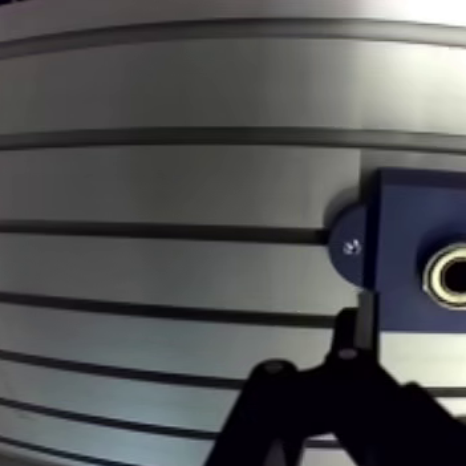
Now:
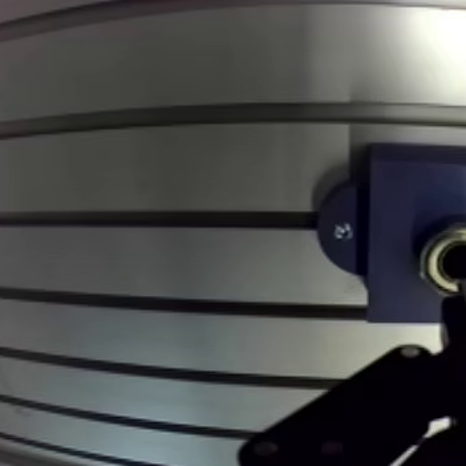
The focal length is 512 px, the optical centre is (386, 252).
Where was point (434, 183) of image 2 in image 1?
[438, 205]
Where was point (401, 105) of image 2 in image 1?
[407, 134]
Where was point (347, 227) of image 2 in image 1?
[355, 244]
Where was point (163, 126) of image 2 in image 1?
[186, 145]
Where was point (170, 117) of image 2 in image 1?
[192, 136]
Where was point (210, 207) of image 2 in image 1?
[227, 222]
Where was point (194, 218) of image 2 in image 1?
[210, 232]
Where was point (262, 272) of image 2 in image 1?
[273, 284]
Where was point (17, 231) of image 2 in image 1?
[34, 239]
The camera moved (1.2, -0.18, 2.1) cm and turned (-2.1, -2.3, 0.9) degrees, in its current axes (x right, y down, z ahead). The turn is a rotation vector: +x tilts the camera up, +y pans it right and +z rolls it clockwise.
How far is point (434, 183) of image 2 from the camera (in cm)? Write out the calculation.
Same point in image 1: (438, 205)
Lens distortion: small
Without the rotation = (438, 205) rotated by (2.1, 2.3, -0.9) degrees = (458, 185)
Parallax in x = 458 - 434 = 24 px
Pixels from centre = 458 - 386 = 72 px
Depth = (focal length × move right - pixels from centre × move ahead) / parallax = (512 × 1.2 - 72 × 2.1) / 24 = (614.4 - 151.2) / 24 = 463.2 / 24 = 19.3 cm
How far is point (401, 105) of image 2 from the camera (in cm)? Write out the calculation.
Same point in image 1: (407, 134)
Lens distortion: small
Without the rotation = (407, 134) rotated by (2.1, 2.3, -0.9) degrees = (426, 113)
Parallax in x = 426 - 401 = 25 px
Pixels from centre = 426 - 386 = 40 px
Depth = (focal length × move right - pixels from centre × move ahead) / parallax = (512 × 1.2 - 40 × 2.1) / 25 = (614.4 - 84) / 25 = 530.4 / 25 = 21.2 cm
